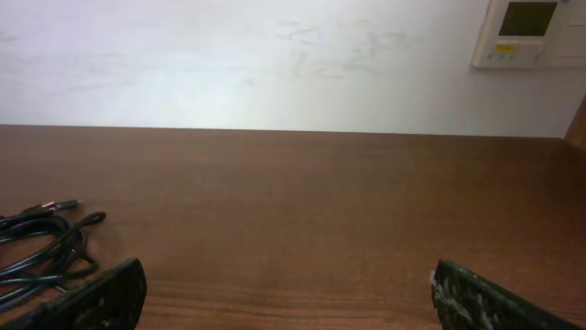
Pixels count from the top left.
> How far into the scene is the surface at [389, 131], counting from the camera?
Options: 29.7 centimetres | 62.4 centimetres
62.4 centimetres
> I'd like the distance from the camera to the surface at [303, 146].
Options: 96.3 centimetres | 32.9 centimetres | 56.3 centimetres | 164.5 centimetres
56.3 centimetres
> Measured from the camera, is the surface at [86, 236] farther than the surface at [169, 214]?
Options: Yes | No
No
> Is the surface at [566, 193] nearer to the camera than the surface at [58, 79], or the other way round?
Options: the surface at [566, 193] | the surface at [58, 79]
the surface at [566, 193]
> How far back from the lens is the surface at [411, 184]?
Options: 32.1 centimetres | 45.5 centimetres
45.5 centimetres
